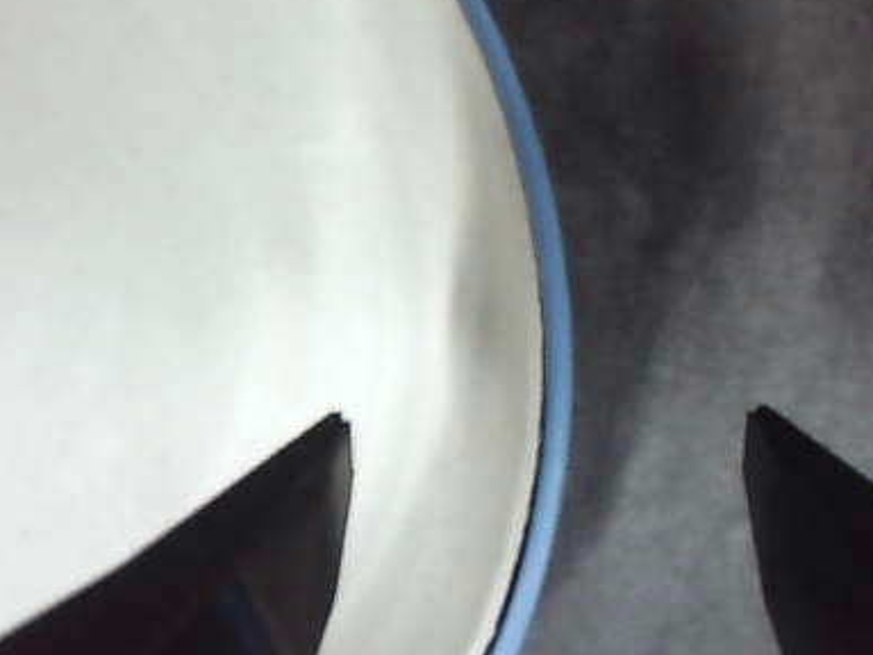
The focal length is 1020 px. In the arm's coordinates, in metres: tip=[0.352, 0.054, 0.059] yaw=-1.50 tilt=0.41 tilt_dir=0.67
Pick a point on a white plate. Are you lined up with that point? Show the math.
White plate: at (117, 180)
Spot straight below the gripper: (565, 429)
Gap right in the picture ≈ -0.076 m
Gap up in the picture ≈ 0.030 m
Picture right, in the arm's axes = (cos(yaw), sin(yaw)) = (cos(-1.50), sin(-1.50)) = (0.071, -0.997)
Picture up, in the arm's axes = (-sin(yaw), cos(yaw)) = (0.997, 0.071)
Move = gap right × picture right + gap up × picture up = -0.076 × (0.071, -0.997) + 0.030 × (0.997, 0.071) = (0.025, 0.078) m
Target = tip + move = (0.352, 0.054) + (0.025, 0.078) = (0.377, 0.132) m
Distance to move = √(0.025² + 0.078²) = 0.082 m
Lined up (within 0.02 m)? 0.082 ≥ 0.02, so no
